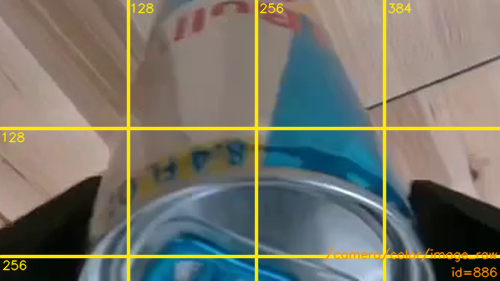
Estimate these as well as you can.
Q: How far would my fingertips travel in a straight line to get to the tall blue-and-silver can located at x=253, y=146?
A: 0.043 m.
